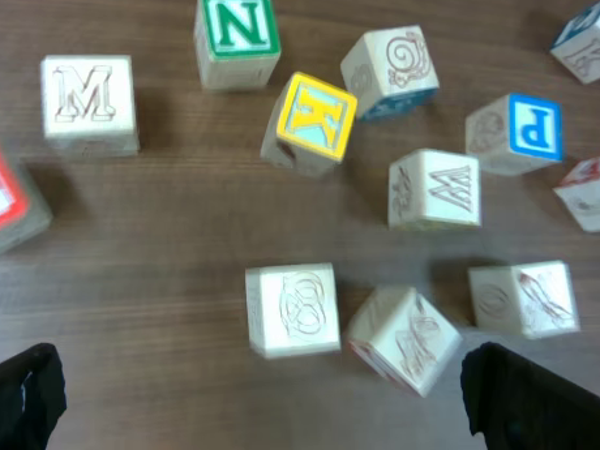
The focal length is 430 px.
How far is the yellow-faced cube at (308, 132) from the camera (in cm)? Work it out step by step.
Actual size ≈ 4.0 cm
Edges: (296, 170), (325, 82)
Size in pixels = √((325 − 296)² + (170 − 82)²) = 93 px
Distance = focal length × actual size ÷ size in pixels = 430 × 4.0 ÷ 93 = 18.5 cm
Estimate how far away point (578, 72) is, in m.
0.25
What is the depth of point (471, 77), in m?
0.23
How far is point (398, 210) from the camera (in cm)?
19.7
